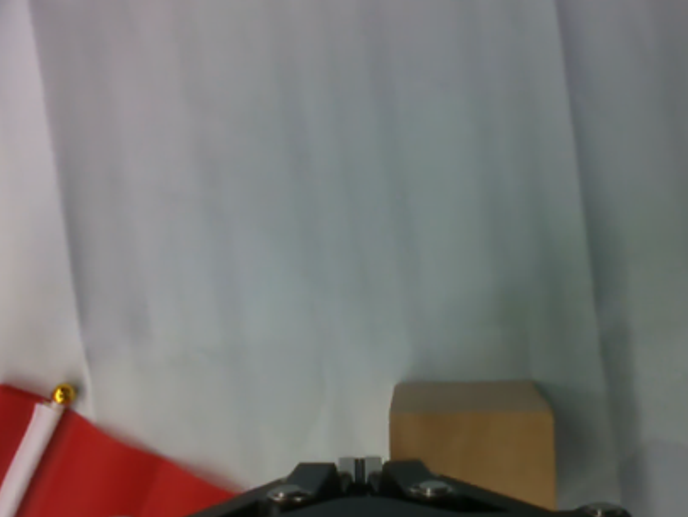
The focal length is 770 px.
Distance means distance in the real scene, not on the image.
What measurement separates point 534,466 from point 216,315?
146 mm

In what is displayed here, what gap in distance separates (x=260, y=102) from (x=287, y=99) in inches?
0.46

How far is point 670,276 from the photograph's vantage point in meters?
0.316

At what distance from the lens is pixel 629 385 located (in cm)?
31.8

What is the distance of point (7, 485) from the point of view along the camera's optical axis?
33.4 centimetres

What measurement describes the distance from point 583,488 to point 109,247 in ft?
0.740

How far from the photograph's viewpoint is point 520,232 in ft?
1.053

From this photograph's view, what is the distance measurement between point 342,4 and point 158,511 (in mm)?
229

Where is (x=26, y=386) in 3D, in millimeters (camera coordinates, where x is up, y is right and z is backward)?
(-55, -136, -336)

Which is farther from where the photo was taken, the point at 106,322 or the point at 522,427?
the point at 106,322

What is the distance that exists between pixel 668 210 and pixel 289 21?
0.584ft

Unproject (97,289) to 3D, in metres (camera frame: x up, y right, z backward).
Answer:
(-0.013, -0.105, -0.334)

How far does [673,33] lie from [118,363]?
272mm

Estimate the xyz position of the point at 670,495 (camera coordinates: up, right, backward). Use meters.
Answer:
(-0.099, 0.136, -0.317)

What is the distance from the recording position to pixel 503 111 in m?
0.321

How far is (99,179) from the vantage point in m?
0.334

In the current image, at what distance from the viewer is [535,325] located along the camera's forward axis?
321 millimetres

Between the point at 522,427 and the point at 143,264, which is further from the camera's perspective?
the point at 143,264

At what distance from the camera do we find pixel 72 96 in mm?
334

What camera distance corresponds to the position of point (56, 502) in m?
0.335
